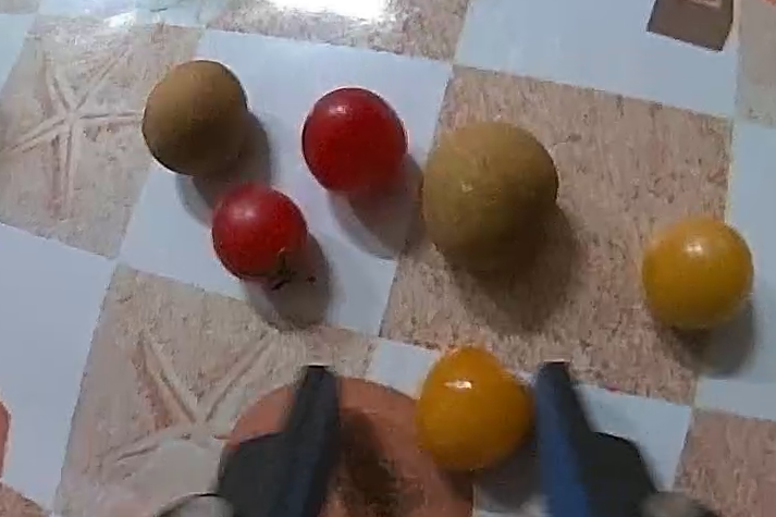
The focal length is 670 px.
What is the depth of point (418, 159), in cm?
14.5
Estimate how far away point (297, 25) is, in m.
0.158
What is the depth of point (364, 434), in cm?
12.9
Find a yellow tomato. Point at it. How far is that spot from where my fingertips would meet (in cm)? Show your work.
Where the fingertips would meet: pixel (438, 402), depth: about 12.9 cm
Yellow tomato: pixel (476, 409), depth: about 11.1 cm
Forward = object depth - fingertip depth = 11.1 - 12.9 = -1.8 cm
Right of the fingertips: about 0.6 cm
Down from the fingertips: about -0.4 cm
Total distance = sqrt(forward^2 + right^2 + down^2) = sqrt((-1.8)^2 + 0.6^2 + (-0.4)^2) = 1.9 cm
